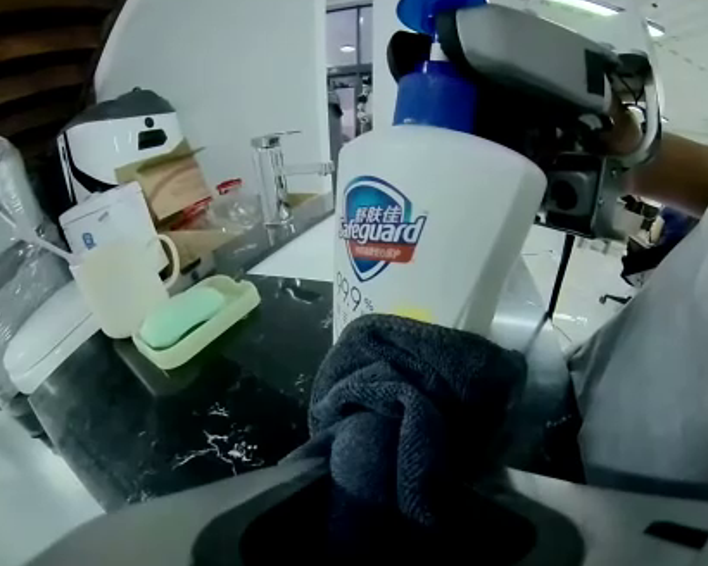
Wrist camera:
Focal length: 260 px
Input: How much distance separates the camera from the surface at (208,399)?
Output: 170 millimetres
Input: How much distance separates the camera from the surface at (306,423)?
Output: 149 millimetres
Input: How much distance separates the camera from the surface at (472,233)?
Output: 77 millimetres
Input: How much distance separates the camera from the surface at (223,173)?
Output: 1311 millimetres
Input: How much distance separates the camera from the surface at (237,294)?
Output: 267 millimetres
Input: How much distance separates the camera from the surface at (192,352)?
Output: 211 millimetres
